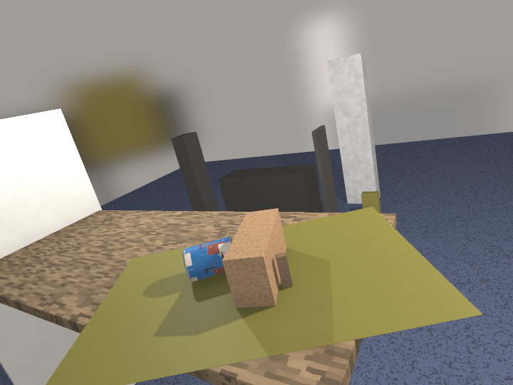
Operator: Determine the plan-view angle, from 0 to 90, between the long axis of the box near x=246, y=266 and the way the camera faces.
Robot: 15 degrees.
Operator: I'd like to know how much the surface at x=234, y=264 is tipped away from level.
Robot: 90 degrees.
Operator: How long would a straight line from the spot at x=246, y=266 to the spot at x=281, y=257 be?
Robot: 74 mm.
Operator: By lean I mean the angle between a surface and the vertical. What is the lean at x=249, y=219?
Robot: 90 degrees.
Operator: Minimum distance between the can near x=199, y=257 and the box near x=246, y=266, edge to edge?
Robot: 17 mm.
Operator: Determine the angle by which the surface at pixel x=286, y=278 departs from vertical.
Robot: 0 degrees.
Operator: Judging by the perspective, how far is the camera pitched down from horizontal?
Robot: 18 degrees.
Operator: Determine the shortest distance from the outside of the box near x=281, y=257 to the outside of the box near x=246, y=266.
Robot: 4 mm.
